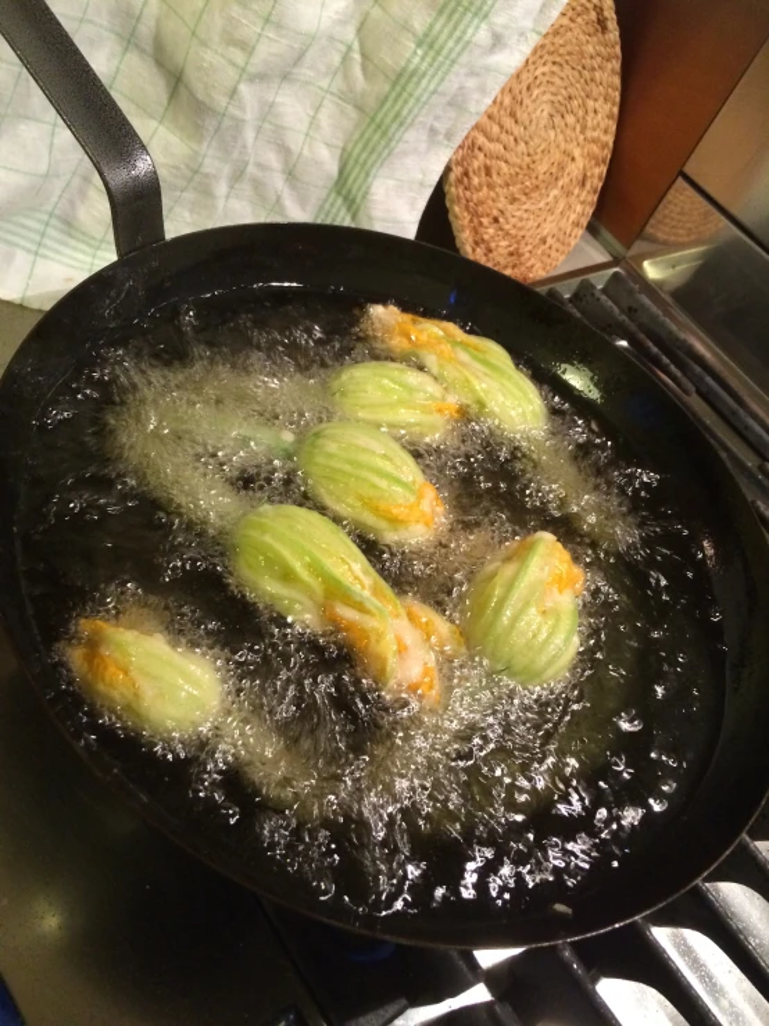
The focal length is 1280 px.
I want to know how far the green zucchini blossom at (462, 368) is from the camera. Give it in millimeters.
Answer:
533 millimeters
What's the distance to the zucchini flower at (332, 594) from the camera position? Give it in millimeters.
Answer:
449 millimeters
Between the spot at pixel (526, 81) and the spot at pixel (547, 500), which is nearer the lens?
Answer:
The spot at pixel (547, 500)
The zucchini flower at (332, 594) and the green zucchini blossom at (462, 368): distance? Give it in millimeters.
Answer:
132 millimeters
